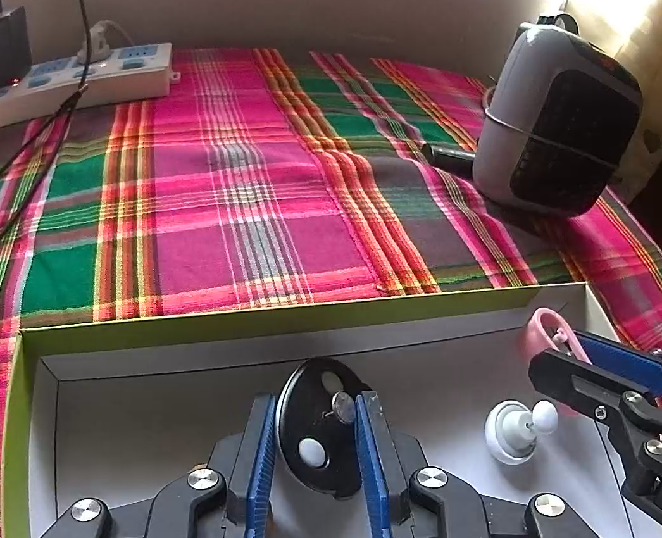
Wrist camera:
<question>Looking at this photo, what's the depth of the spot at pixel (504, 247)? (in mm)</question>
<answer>226 mm</answer>
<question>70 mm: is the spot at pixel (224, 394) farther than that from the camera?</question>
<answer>Yes</answer>
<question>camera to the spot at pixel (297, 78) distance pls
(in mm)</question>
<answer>332 mm</answer>
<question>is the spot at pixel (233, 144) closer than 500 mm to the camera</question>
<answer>Yes</answer>
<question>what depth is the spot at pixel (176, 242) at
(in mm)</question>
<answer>171 mm</answer>
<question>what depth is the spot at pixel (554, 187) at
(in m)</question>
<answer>0.232 m</answer>
